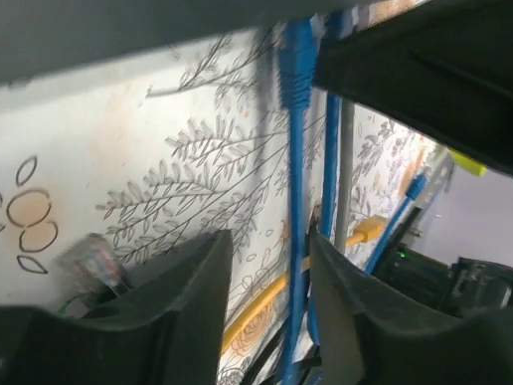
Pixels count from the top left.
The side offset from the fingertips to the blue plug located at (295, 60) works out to 1 cm right.
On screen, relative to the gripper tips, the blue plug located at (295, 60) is higher.
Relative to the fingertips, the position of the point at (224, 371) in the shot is lower.
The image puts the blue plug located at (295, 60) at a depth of 13 cm.
